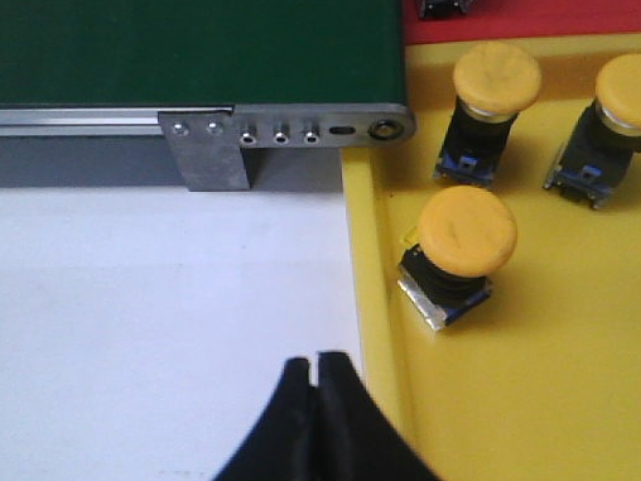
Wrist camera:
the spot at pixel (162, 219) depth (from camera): 12.9 in.
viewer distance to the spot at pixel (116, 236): 12.8 in.
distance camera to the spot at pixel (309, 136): 11.0 in.
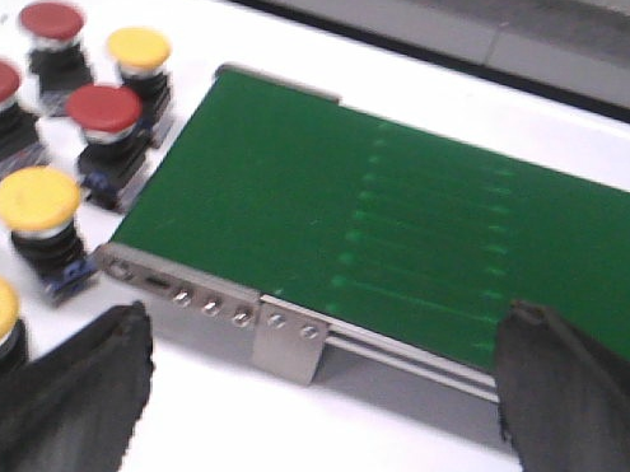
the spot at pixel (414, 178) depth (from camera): 13.7 in.
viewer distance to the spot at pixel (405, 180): 13.7 in.
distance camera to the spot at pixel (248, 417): 12.8 in.
